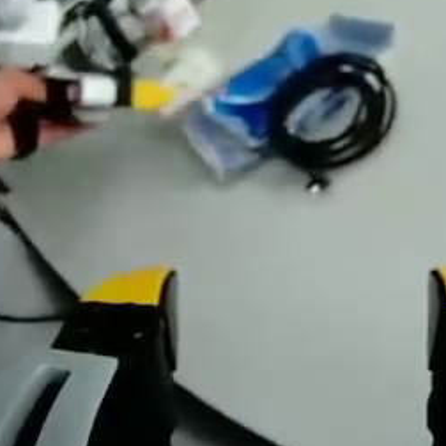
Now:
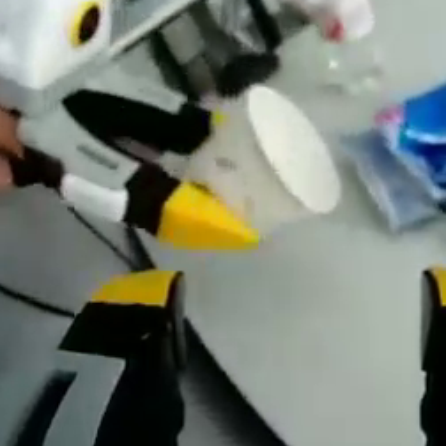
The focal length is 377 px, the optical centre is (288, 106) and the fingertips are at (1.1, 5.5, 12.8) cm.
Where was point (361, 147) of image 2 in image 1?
[191, 121]
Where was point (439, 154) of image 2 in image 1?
[255, 112]
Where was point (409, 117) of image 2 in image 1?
[231, 89]
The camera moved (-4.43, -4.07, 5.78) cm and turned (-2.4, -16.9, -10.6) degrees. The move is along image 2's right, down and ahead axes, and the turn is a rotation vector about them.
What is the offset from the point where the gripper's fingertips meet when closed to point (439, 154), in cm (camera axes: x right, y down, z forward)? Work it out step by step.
Match in image 1: (255, 112)
Lens distortion: too large to triangulate
Estimated depth ≈ 25.8 cm
Right of the camera ≈ 11.0 cm
Down from the camera ≈ 3.5 cm
Offset = (right, down, depth) − fingertips = (11.0, 3.5, 25.8) − (1.1, 5.5, 12.8) = (9.9, -2.0, 13.0) cm
If I closed now, would that point be between the fingertips? no
